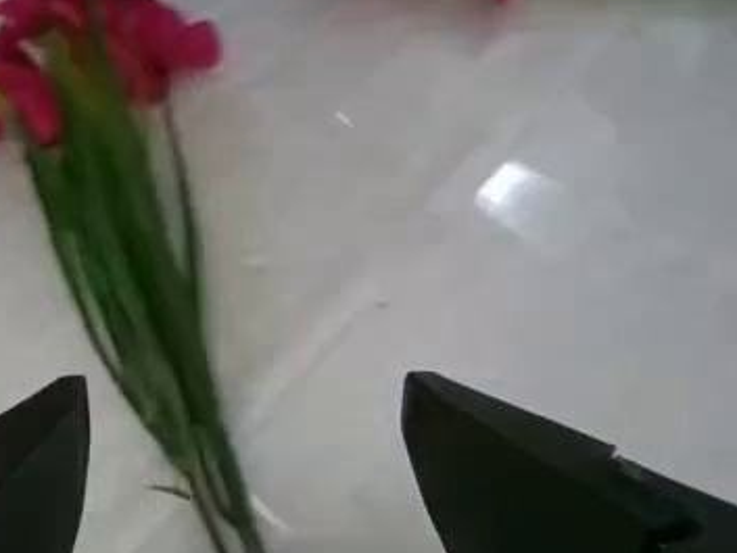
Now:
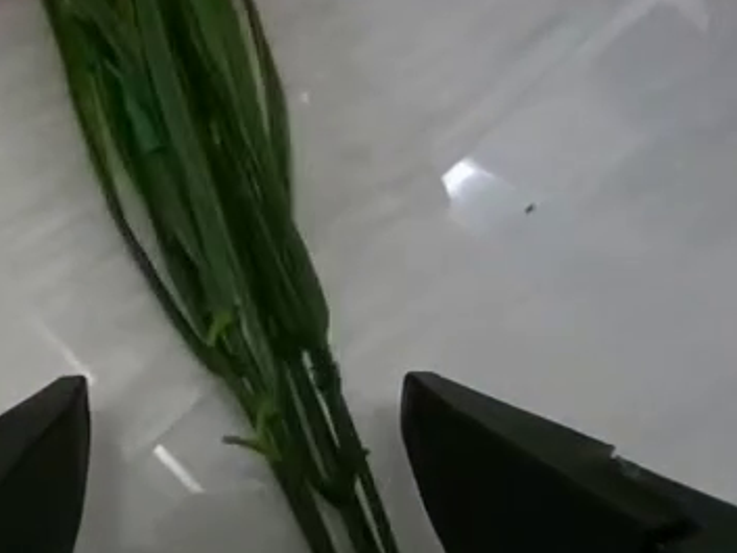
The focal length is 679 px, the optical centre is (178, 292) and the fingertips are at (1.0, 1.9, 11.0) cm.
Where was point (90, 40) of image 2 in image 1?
[65, 209]
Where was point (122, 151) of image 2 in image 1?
[92, 291]
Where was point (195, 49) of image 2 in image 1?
[128, 221]
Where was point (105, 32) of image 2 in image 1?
[72, 206]
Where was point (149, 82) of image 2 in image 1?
[99, 244]
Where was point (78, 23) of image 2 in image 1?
[56, 194]
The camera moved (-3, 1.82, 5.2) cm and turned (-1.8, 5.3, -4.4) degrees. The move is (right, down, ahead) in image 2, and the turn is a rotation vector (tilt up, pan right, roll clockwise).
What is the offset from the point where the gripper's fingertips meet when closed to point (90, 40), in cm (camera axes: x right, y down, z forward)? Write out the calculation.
Same point in image 1: (65, 209)
Lens distortion: small
Without the rotation = (65, 209) rotated by (1.8, -5.3, 4.4) degrees = (6, 174)
Disparity in y = 174 - 40 = 134 px
Pixels from centre = 174 - 292 = -118 px
Depth = (focal length * move down - pixels from centre * move ahead) / disparity = (679 * 1.82 - (-118) * 5.2) / 134 = (1235.78 - (-613.6)) / 134 = 1849.38 / 134 = 13.8 cm
Right of the camera = (x - centre x) * depth / focal length = (90 - 178) * 13.8 / 679 = -1.8 cm
Down from the camera = (y - centre y) * depth / focal length = (40 - 292) * 13.8 / 679 = -5.1 cm
From the fingertips = (right, down, depth) - fingertips = (-1.8, -5.1, 13.8) - (1.0, 1.9, 11.0) = (-2.8, -7.0, 2.8) cm
Is that point where the fingertips would close? no
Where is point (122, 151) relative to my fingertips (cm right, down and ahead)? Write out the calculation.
Same point in image 1: (92, 291)
Lens distortion: small
Without the rotation = (92, 291) rotated by (1.8, -5.3, 4.4) degrees = (28, 260)
Disparity in y = 260 - 151 = 109 px
Pixels from centre = 260 - 292 = -32 px
Depth = (focal length * move down - pixels from centre * move ahead) / disparity = (679 * 1.82 - (-32) * 5.2) / 109 = (1235.78 - (-166.4)) / 109 = 1402.18 / 109 = 12.9 cm
Right of the camera = (x - centre x) * depth / focal length = (122 - 178) * 12.9 / 679 = -1.1 cm
Down from the camera = (y - centre y) * depth / focal length = (151 - 292) * 12.9 / 679 = -2.7 cm
From the fingertips = (right, down, depth) - fingertips = (-1.1, -2.7, 12.9) - (1.0, 1.9, 11.0) = (-2.1, -4.6, 1.9) cm
Is that point where the fingertips would close? no
